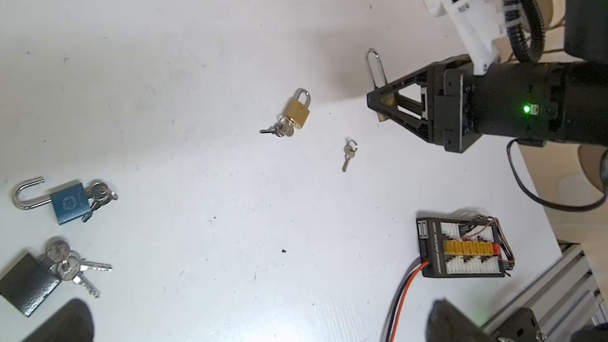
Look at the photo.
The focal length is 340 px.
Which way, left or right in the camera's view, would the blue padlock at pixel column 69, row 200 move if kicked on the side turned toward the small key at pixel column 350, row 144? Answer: left
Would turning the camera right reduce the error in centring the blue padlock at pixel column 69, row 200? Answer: no
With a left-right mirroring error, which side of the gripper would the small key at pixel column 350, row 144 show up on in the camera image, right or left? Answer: left
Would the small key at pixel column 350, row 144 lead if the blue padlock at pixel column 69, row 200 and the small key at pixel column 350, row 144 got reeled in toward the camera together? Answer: no
